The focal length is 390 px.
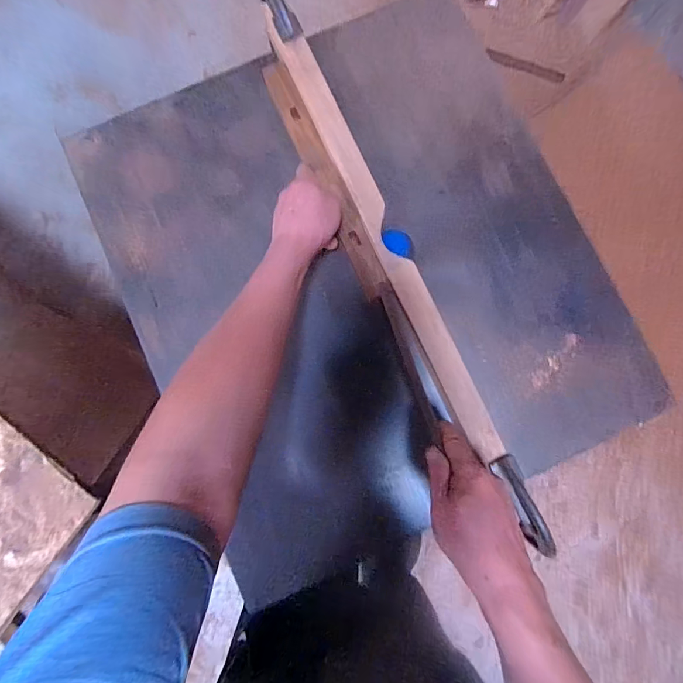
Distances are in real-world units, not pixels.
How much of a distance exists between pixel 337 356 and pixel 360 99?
0.334 m

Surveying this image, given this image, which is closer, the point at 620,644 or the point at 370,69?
the point at 370,69

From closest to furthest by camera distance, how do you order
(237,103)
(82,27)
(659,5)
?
(237,103) → (659,5) → (82,27)

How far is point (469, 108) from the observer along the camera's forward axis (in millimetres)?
515

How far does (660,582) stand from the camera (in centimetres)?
117.9

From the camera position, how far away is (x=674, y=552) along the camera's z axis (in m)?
1.186

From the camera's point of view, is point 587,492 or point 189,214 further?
point 587,492

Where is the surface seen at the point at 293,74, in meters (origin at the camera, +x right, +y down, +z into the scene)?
(-0.059, -0.333, 0.481)

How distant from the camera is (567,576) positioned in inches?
46.53

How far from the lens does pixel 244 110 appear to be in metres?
0.519

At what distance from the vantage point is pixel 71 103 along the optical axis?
1388 mm

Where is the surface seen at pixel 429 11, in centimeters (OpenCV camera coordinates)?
(12.4, -46.3, 53.1)

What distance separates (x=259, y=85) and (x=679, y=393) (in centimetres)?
147.3

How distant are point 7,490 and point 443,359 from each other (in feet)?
1.907

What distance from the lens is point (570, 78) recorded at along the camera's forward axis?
1.360m

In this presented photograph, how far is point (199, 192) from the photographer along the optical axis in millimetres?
513

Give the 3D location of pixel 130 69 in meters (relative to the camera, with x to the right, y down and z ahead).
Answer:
(-0.750, -0.973, 1.404)

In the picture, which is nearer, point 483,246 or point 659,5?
point 483,246

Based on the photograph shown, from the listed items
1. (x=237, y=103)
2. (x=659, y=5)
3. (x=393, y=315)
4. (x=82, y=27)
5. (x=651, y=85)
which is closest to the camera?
(x=393, y=315)

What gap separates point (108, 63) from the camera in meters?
1.406

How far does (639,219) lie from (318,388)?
147.5 cm

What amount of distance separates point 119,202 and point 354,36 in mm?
375

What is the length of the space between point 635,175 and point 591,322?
4.132 ft
